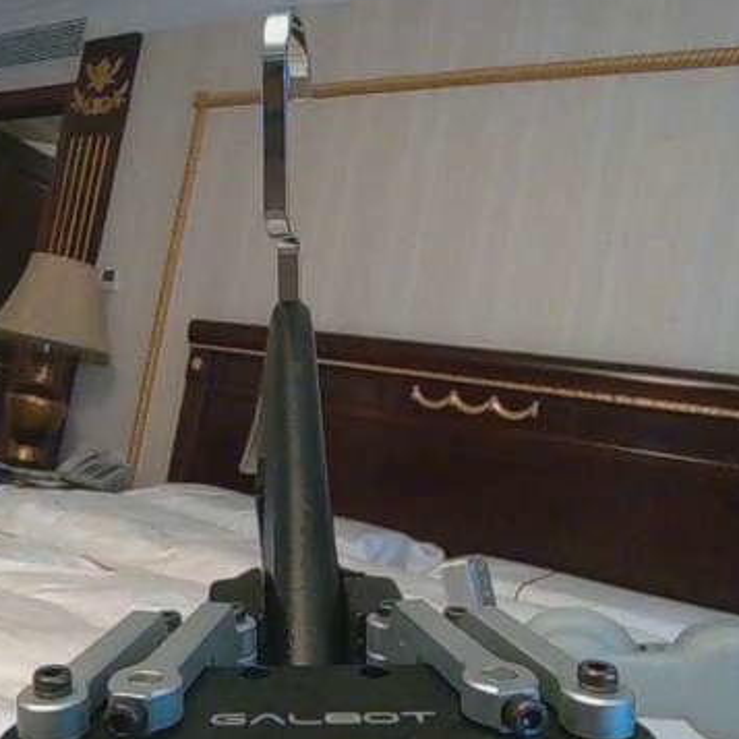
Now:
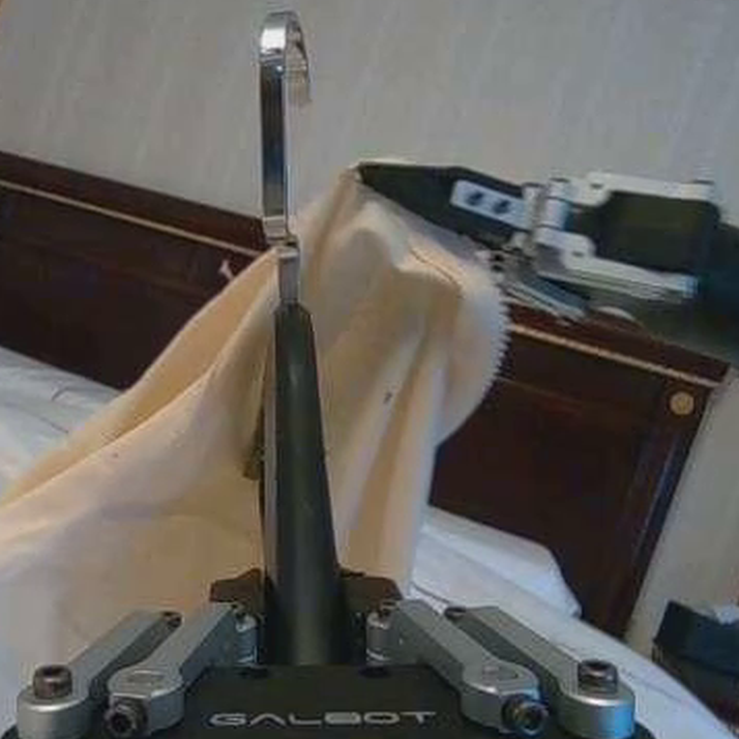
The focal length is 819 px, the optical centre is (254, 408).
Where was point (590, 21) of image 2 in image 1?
[732, 109]
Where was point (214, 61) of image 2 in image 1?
[378, 212]
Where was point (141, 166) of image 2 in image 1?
[328, 314]
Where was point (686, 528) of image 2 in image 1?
out of view
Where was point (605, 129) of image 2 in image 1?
out of view
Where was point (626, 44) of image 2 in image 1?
out of view
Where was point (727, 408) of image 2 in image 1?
out of view
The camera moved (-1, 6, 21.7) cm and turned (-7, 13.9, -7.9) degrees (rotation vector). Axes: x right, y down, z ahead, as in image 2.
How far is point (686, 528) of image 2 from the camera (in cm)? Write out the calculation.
In image 1: out of view, so can't triangulate
Depth by eye ≈ 170.1 cm
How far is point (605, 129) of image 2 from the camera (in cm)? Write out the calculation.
In image 1: out of view, so can't triangulate
Depth by eye ≈ 182.7 cm
